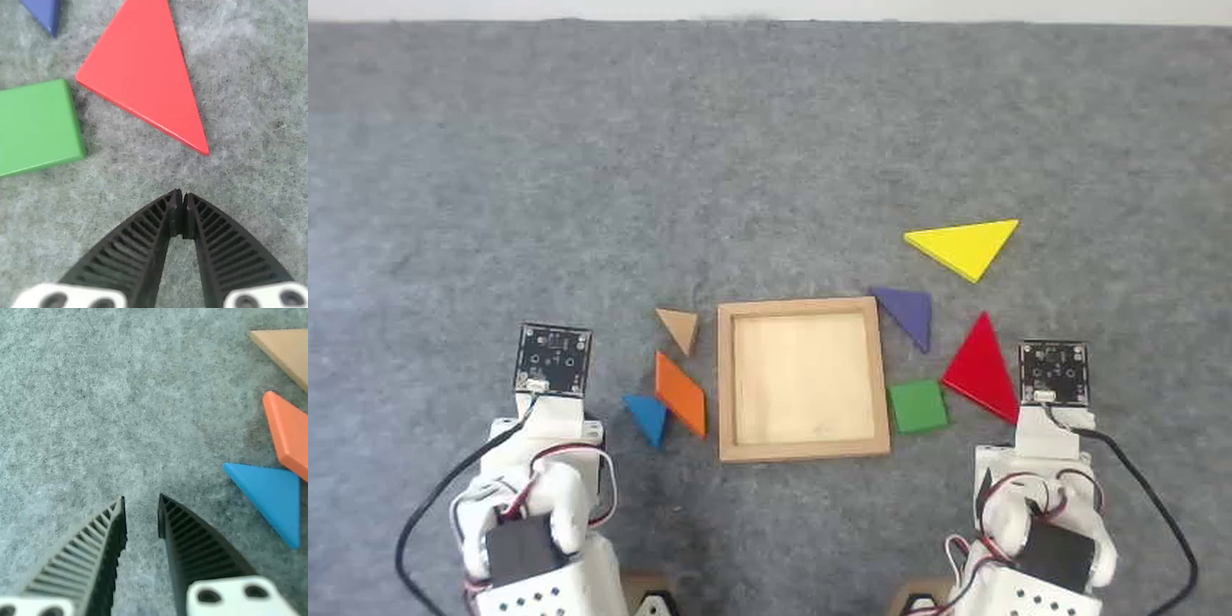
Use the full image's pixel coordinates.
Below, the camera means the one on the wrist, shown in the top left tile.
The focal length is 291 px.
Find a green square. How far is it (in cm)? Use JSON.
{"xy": [34, 125], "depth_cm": 11.9}
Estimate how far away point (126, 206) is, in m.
0.131
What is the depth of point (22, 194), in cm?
12.7
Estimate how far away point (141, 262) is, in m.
0.088
